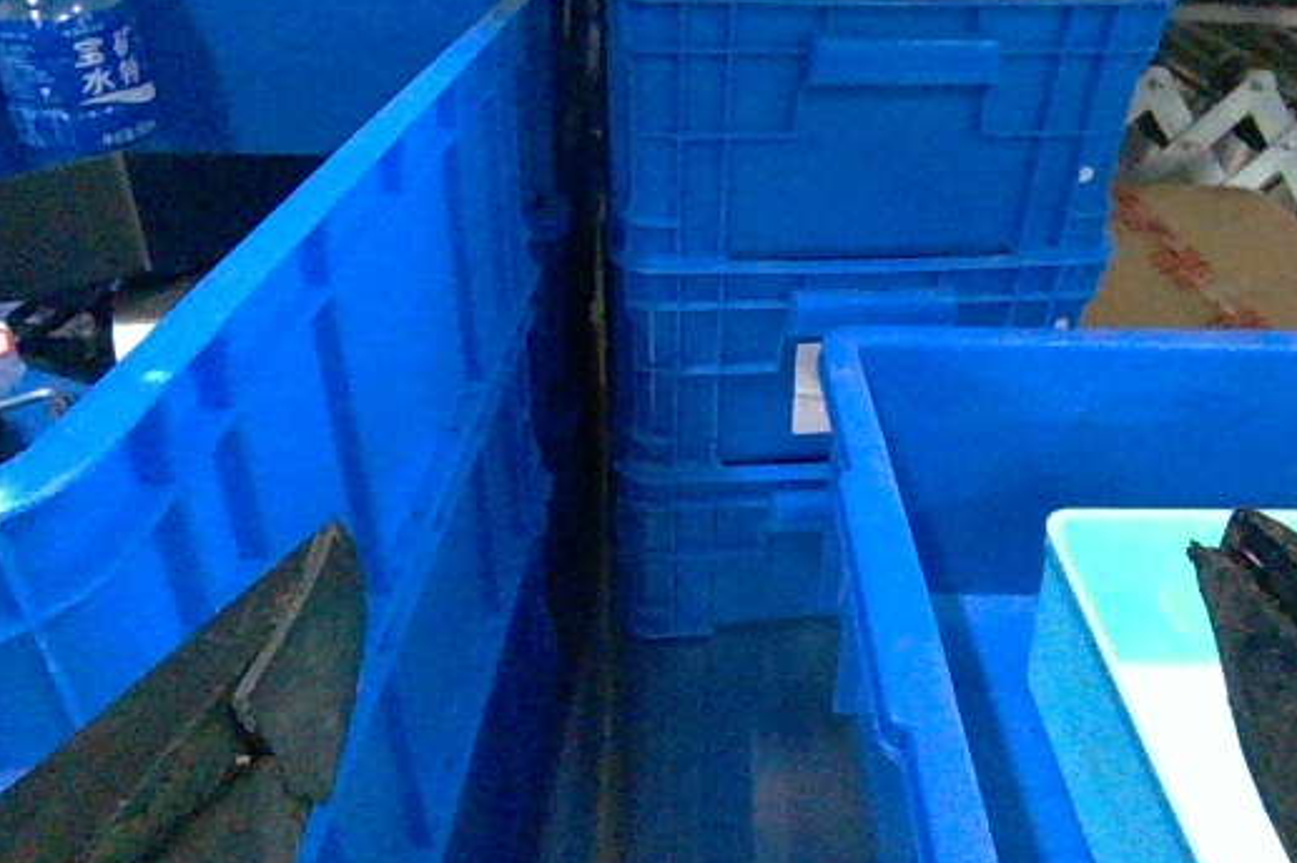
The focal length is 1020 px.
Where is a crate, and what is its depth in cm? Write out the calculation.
Pixel: (786, 124)
Edges: (608, 79), (1142, 71)
Span in the image = √((1142 − 608)² + (79 − 71)²) = 534 px
Actual span ≈ 30.9 cm
Distance = focal length × actual span / span in the image = 1020 × 30.9 / 534 = 59.0 cm
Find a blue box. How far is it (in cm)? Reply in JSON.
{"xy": [713, 342], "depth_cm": 64.3}
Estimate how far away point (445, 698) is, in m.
0.472
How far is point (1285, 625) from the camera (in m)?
0.088
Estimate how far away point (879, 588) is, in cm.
35.5
